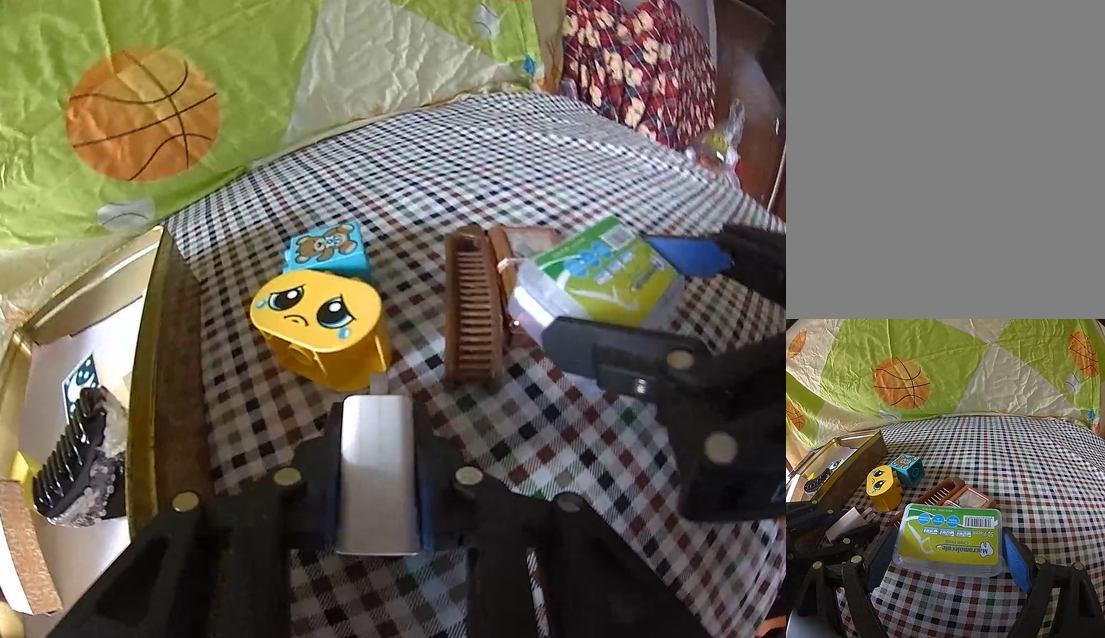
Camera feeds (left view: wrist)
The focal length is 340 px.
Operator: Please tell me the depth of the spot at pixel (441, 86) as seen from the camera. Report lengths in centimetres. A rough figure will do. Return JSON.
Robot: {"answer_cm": 38}
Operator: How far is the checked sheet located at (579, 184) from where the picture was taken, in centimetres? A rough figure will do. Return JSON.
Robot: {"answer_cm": 24}
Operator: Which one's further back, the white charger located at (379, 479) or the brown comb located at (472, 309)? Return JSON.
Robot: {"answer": "brown comb"}
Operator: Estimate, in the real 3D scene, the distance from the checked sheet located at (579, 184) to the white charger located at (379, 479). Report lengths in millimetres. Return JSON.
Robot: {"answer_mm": 274}
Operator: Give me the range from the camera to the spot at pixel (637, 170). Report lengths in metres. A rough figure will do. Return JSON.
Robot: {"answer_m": 0.25}
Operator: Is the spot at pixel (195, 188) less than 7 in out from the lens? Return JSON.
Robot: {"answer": false}
